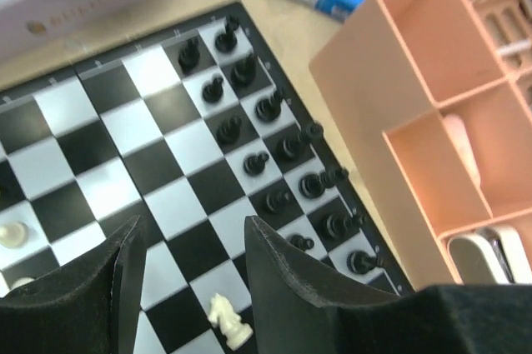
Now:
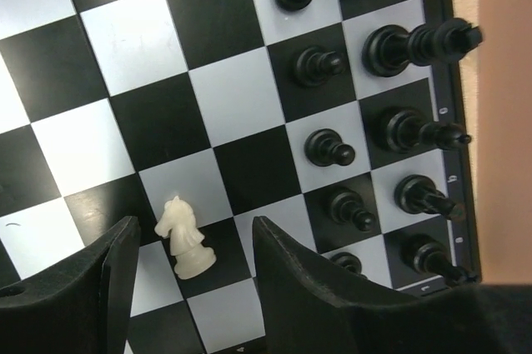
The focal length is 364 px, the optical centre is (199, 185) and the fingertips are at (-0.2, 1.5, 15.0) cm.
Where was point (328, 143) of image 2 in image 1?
[297, 239]
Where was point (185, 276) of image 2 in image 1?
[234, 346]
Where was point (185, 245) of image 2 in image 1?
[230, 323]
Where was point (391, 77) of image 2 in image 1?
[318, 197]
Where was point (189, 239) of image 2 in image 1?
[232, 318]
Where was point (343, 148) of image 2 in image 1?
[306, 240]
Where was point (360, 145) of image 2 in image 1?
[315, 238]
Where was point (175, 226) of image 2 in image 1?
[221, 314]
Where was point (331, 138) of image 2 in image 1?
[298, 237]
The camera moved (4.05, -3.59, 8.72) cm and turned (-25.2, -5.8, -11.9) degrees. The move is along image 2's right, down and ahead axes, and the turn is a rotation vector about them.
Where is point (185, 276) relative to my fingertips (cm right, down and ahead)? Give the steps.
Same point in image 1: (234, 346)
Lens distortion: small
Corrected for the turn = (234, 346) rotated by (25.2, 5.8, 11.9) degrees = (252, 185)
Parallax in y = 185 − 276 = -91 px
Pixels from centre = 185 − 185 = 0 px
Depth = (focal length × move down − pixels from centre × move ahead) / parallax = (364 × (-3.59) − 0 × 8.72) / (-91) = (-1306.76 − 0) / (-91) = -1306.76 / (-91) = 14.4 cm
Right of the camera = (x − centre x) × depth / focal length = (185 − 199) × 14.4 / 364 = -0.6 cm
Down from the camera = (y − centre y) × depth / focal length = (276 − 185) × 14.4 / 364 = 3.6 cm
Offset = (right, down, depth) − fingertips = (-0.6, 3.6, 14.4) − (-0.2, 1.5, 15.0) = (-0.4, 2.1, -0.6) cm
Between the fingers? yes
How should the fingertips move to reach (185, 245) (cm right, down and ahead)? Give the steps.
Same point in image 1: (230, 323)
Lens distortion: small
Corrected for the turn = (230, 323) rotated by (25.2, 5.8, 11.9) degrees = (253, 165)
Parallax in y = 165 − 245 = -80 px
Pixels from centre = 165 − 185 = -20 px
Depth = (focal length × move down − pixels from centre × move ahead) / parallax = (364 × (-3.59) − (-20) × 8.72) / (-80) = (-1306.76 − (-174.4)) / (-80) = -1132.36 / (-80) = 14.2 cm
Right of the camera = (x − centre x) × depth / focal length = (185 − 199) × 14.2 / 364 = -0.5 cm
Down from the camera = (y − centre y) × depth / focal length = (245 − 185) × 14.2 / 364 = 2.3 cm
Offset = (right, down, depth) − fingertips = (-0.5, 2.3, 14.2) − (-0.2, 1.5, 15.0) = (-0.3, 0.8, -0.8) cm
Between the fingers? yes
